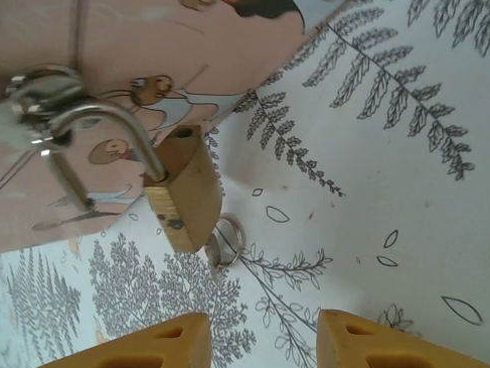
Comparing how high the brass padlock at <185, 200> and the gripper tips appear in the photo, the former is higher.
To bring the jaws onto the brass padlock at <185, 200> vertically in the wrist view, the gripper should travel 26 mm up.
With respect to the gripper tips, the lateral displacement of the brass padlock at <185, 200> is 19 mm left.
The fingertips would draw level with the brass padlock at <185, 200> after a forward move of 17 mm.
